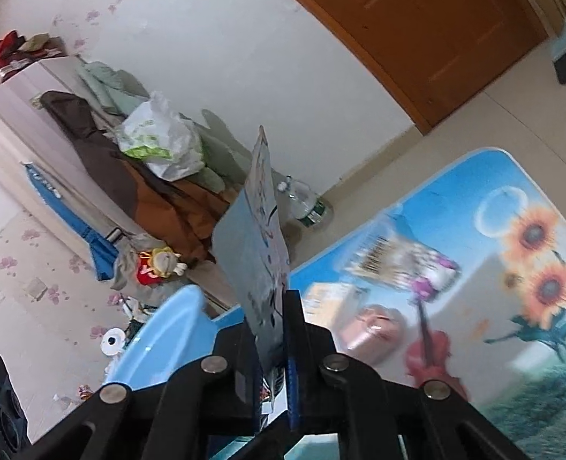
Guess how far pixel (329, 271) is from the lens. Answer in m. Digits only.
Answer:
0.36
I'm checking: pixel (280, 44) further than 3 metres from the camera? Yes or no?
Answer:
No.
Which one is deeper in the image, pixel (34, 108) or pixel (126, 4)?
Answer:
pixel (126, 4)
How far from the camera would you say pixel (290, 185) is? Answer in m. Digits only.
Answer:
1.67
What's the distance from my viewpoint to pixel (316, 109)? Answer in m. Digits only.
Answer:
1.51
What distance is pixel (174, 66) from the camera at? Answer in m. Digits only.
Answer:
1.46
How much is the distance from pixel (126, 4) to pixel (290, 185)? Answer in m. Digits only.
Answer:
1.32
